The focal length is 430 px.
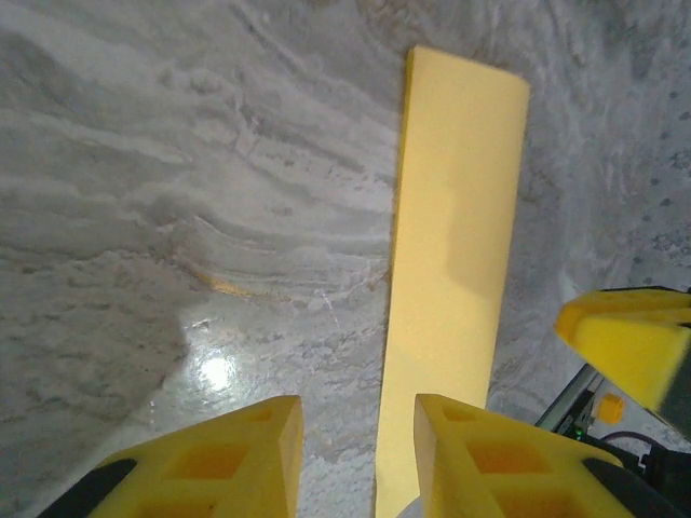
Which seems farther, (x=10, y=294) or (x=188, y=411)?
(x=188, y=411)

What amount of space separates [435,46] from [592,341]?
0.134 metres

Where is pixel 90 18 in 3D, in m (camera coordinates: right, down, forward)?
(-0.044, -0.040, 0.070)

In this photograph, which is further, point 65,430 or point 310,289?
point 310,289

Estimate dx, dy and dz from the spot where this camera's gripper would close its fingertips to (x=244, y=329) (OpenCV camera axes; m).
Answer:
(-0.028, -0.017, 0.015)

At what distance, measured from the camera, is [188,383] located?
9.9 cm

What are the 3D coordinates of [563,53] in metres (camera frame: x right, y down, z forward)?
(0.116, -0.113, 0.229)

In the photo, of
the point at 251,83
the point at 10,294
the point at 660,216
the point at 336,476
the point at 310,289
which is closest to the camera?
the point at 10,294

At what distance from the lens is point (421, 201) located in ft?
0.497

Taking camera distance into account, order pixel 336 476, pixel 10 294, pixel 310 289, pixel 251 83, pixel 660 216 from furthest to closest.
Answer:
1. pixel 660 216
2. pixel 336 476
3. pixel 310 289
4. pixel 251 83
5. pixel 10 294

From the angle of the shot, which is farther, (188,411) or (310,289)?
(310,289)

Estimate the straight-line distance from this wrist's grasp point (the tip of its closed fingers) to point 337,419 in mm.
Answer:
55

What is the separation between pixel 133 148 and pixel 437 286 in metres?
0.124

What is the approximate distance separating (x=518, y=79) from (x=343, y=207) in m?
0.121

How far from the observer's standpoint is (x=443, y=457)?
2.59 inches

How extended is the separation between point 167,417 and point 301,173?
0.067m

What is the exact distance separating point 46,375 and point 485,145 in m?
0.165

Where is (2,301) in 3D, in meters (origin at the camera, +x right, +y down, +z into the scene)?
(-0.057, 0.007, 0.069)

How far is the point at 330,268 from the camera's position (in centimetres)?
12.7

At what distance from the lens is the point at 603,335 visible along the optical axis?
0.174 m

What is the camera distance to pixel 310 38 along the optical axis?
0.104m

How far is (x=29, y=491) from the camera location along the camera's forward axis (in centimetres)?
7.8

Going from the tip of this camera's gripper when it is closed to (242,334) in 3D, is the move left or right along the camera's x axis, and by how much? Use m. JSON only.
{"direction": "left", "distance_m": 0.029}

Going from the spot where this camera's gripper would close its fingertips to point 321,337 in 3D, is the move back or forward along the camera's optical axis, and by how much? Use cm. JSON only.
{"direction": "forward", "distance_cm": 3.7}

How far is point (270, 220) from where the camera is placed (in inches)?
4.19

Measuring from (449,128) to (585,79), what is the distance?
6.78 inches

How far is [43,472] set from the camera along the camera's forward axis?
7.9 cm
